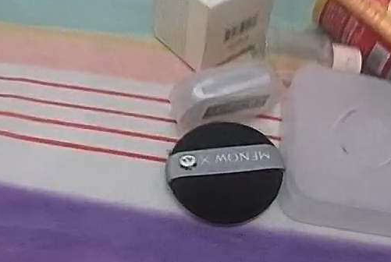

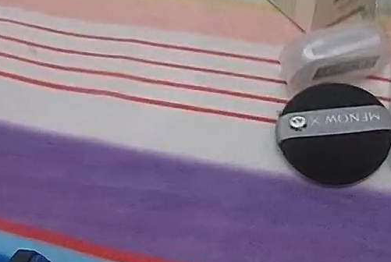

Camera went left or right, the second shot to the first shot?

right

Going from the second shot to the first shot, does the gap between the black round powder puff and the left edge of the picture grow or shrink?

shrink

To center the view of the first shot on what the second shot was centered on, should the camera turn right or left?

left

